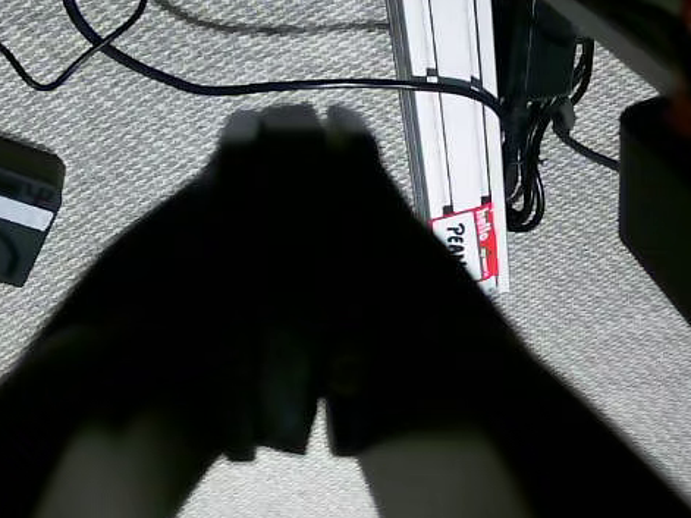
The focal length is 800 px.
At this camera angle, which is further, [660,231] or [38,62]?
[38,62]

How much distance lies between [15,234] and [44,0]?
174mm

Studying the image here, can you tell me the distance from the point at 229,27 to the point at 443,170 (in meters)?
0.19

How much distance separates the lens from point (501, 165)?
0.58 metres

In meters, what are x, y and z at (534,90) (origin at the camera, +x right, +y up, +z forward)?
(0.126, 0.115, 0.539)

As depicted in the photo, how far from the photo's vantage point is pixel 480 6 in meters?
0.51

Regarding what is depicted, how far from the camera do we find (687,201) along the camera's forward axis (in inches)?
7.88

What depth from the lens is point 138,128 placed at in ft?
1.95

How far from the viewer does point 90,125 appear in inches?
23.09

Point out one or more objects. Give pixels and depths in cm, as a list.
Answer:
- metal frame leg (452, 72): 53.6 cm

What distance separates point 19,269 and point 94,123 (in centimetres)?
12.6

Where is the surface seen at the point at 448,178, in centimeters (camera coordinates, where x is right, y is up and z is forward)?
(7.4, 6.0, 58.9)

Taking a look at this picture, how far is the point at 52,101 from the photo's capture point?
56.9 cm

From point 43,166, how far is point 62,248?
0.10 meters

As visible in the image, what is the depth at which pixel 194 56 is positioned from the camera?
1.851ft

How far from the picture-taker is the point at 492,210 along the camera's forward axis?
0.61 m

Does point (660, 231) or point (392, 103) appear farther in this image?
point (392, 103)
